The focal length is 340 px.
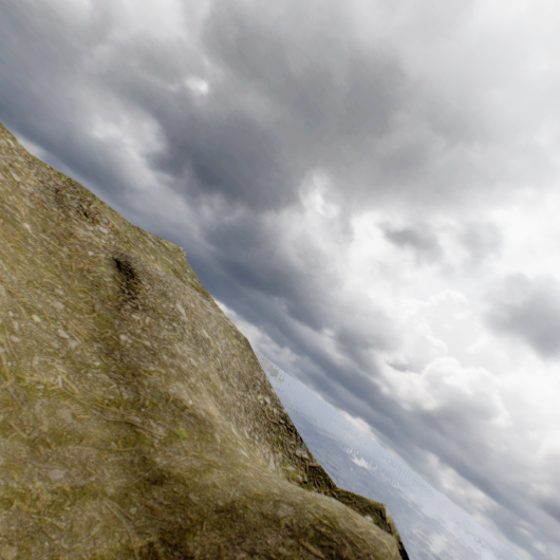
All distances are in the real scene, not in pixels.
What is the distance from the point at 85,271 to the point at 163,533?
78.8 ft

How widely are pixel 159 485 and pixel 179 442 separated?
3.88 m

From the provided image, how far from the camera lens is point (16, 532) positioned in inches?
456

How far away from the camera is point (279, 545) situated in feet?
49.1

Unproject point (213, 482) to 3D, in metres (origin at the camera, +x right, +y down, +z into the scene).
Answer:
(-3.38, 10.50, 17.77)

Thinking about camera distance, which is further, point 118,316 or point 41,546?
point 118,316

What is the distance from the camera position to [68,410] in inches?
695

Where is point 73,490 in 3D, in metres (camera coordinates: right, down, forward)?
(-8.18, 8.40, 14.03)

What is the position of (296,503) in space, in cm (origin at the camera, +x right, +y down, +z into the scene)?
(89, 1168, 1761)

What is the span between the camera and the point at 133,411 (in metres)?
20.8

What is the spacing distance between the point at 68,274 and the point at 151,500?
805 inches

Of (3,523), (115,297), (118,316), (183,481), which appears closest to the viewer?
(3,523)

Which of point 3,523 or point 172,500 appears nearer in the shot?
point 3,523

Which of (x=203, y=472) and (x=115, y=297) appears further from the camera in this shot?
(x=115, y=297)

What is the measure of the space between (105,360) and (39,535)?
40.6ft

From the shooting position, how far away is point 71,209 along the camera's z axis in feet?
130

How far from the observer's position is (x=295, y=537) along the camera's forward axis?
15.6 meters

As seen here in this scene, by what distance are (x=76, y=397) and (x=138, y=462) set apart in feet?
16.2

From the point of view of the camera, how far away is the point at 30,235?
2813 centimetres

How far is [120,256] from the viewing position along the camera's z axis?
39.4 meters

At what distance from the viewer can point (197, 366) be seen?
3227cm

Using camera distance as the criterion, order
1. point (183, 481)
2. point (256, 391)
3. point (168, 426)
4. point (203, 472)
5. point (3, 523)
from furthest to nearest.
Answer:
point (256, 391), point (168, 426), point (203, 472), point (183, 481), point (3, 523)

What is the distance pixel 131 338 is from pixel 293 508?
17.4m
